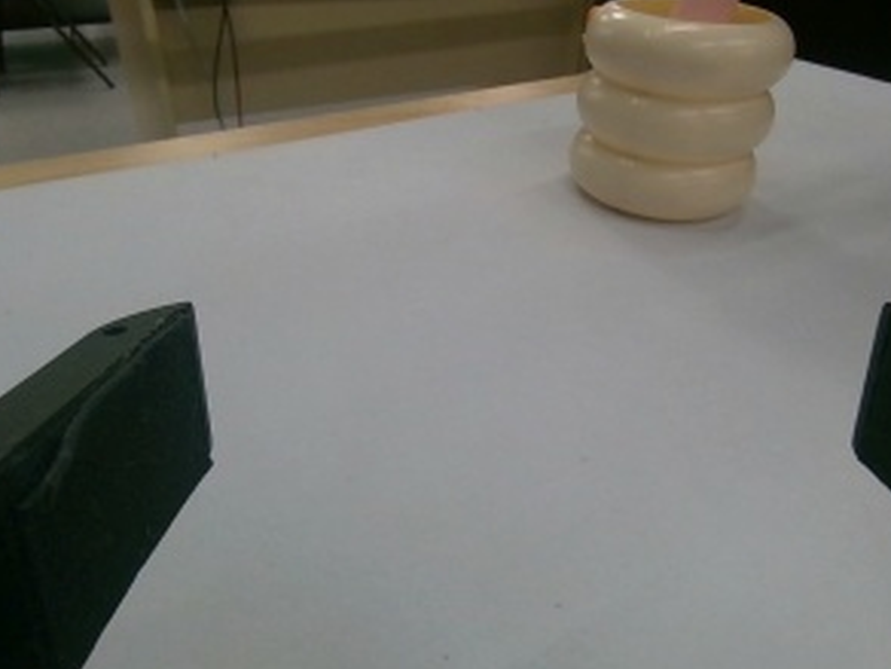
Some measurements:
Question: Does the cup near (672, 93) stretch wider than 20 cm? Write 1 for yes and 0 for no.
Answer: 0

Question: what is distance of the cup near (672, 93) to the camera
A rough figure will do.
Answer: 32 cm

